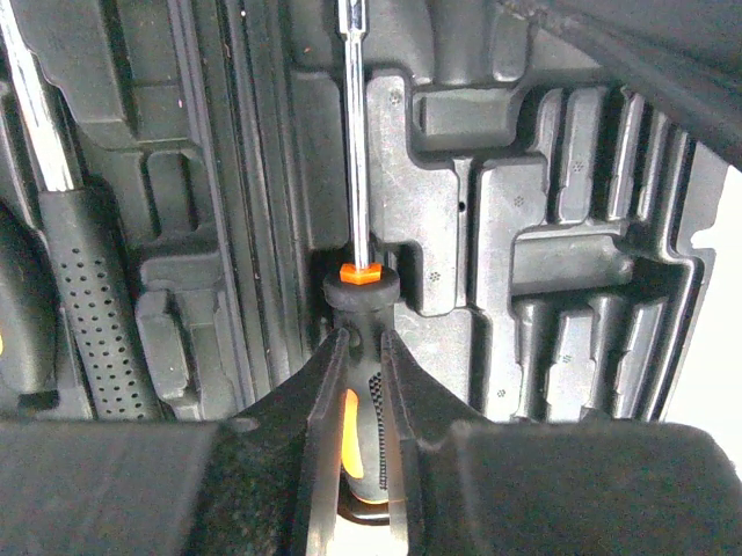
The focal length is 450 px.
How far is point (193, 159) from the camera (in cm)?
12.7
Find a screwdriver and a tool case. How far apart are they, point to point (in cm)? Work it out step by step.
Screwdriver: at (75, 211), depth: about 12.5 cm
Tool case: at (542, 197), depth: about 14.2 cm
Offset across the image: about 13.7 cm
Depth offset = 14.2 - 12.5 = 1.7 cm
Straight-line distance = sqrt(offset across the image^2 + depth offset^2) = sqrt(13.7^2 + 1.7^2) = 13.8 cm
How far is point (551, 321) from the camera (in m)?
0.161
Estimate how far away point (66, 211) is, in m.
0.125
